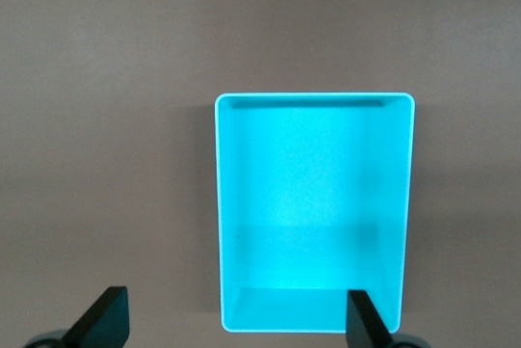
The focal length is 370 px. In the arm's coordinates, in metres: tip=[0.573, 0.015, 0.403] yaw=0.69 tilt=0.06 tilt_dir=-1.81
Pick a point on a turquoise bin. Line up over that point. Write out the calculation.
Turquoise bin: pixel (313, 165)
Going straight down, the gripper lands at: (267, 161)
Gap right in the image ≈ 0.069 m
Gap up in the image ≈ -0.006 m
Image right, in the arm's axes = (cos(yaw), sin(yaw)) = (cos(0.69), sin(0.69)) = (0.771, 0.637)
Image up, in the arm's axes = (-sin(yaw), cos(yaw)) = (-0.637, 0.771)
Move = gap right * image right + gap up * image up = 0.069 * (0.771, 0.637) + (-0.006) * (-0.637, 0.771) = (0.057, 0.039) m
New position = tip + move = (0.573, 0.015) + (0.057, 0.039) = (0.630, 0.054) m
Length of the move = sqrt(0.057^2 + 0.039^2) = 0.069 m
Lined up to begin with (within 0.02 m)? 0.069 >= 0.02, so no
